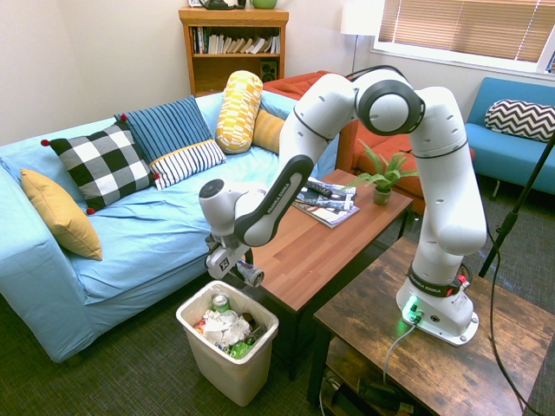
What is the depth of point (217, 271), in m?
0.919
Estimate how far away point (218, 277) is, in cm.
93.0
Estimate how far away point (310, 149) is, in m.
0.731
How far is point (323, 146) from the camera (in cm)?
75.0
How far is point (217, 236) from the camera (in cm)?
89.6
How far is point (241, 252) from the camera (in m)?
0.981
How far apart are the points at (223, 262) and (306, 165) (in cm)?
37.5
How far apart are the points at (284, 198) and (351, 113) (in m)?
0.227
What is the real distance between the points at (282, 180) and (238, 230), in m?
0.159
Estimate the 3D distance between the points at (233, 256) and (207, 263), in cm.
8.4
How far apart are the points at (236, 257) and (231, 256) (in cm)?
2.5
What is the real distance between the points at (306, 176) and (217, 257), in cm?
34.0
